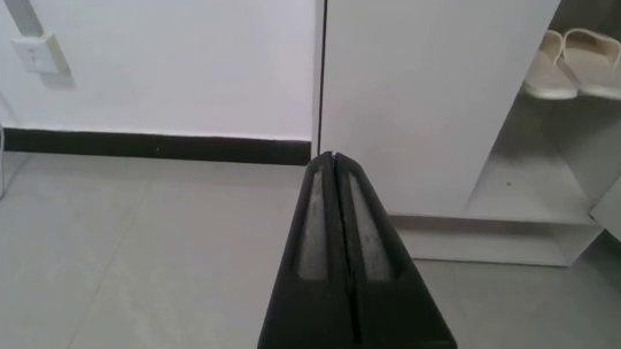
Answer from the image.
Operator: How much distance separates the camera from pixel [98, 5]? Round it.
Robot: 66 centimeters
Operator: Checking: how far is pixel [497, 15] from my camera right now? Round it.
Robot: 40 centimeters
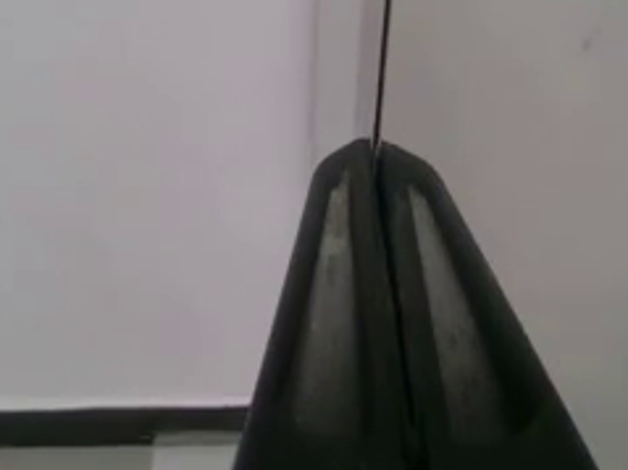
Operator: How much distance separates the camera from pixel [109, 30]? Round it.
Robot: 62 centimeters
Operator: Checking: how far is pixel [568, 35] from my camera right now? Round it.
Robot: 34 centimeters
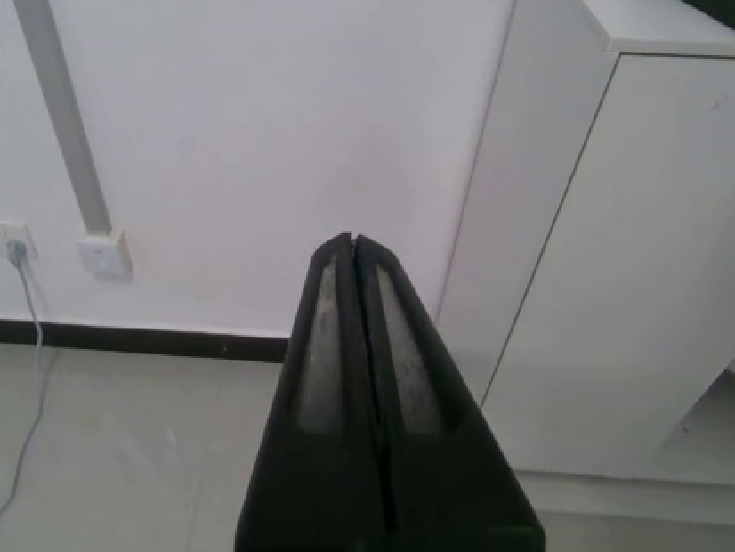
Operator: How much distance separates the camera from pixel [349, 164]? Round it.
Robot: 79 centimeters
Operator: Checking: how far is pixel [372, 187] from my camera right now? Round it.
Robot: 81 centimeters
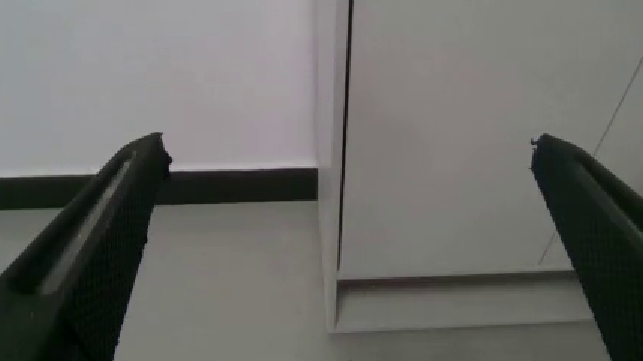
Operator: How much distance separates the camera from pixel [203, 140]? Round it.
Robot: 72 centimeters
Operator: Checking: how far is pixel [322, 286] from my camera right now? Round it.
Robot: 70 centimeters
